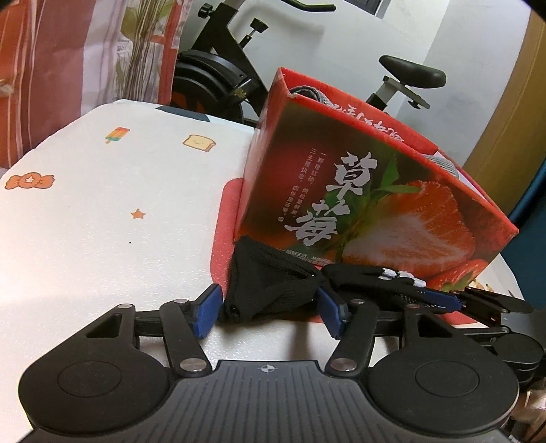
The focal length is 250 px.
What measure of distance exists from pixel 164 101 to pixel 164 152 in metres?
0.437

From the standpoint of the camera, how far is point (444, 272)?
234mm

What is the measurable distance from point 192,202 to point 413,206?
0.196 metres

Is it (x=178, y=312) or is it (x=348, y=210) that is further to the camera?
(x=348, y=210)

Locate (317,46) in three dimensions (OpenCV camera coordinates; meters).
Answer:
(0.200, -0.764, 0.847)

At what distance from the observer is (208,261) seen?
19.1cm

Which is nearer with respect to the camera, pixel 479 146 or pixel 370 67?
pixel 479 146

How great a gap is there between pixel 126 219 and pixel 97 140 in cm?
15.7

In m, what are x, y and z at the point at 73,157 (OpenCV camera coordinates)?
(-0.220, -0.081, 0.216)

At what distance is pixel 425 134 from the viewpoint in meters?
0.813

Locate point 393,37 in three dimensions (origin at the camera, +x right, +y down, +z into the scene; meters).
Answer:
(0.544, -0.840, 0.779)

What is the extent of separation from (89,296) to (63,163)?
174mm

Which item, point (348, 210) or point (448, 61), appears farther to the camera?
point (448, 61)

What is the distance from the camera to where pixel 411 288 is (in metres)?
0.175

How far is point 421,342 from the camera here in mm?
62

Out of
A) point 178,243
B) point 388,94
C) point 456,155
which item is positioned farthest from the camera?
point 388,94

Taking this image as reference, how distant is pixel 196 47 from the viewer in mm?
633

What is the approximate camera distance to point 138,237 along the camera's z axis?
0.182 m

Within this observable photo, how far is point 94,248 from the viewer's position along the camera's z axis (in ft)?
0.516

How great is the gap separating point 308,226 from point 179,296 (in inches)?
4.29

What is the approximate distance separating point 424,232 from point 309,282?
0.123 meters

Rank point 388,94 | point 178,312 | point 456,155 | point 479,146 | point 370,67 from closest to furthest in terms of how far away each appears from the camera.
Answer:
point 178,312 → point 479,146 → point 456,155 → point 388,94 → point 370,67

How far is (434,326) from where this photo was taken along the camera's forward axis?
7.5cm
